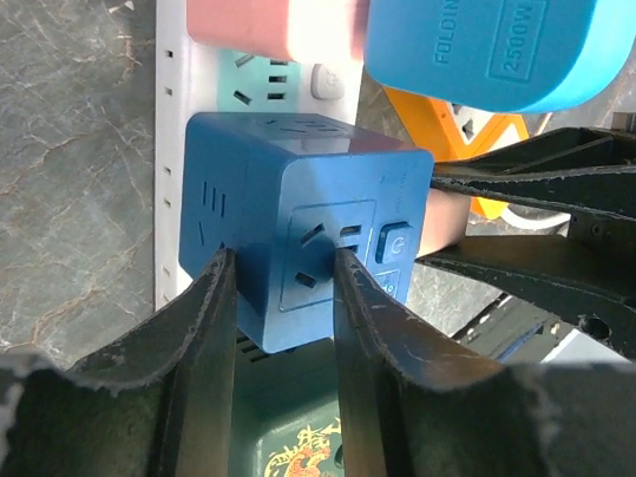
[request] Is it wrong to say that the white power strip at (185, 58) sits left of the blue adapter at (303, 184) from the camera's point of view?
[reply] No
[request] If someone viewed this photo upside down, would the blue adapter look higher than the white power strip to them?
[reply] Yes
[request] If the blue adapter were nudged slightly rightward in the image, would it get farther sideways from the white power strip?
[reply] Yes
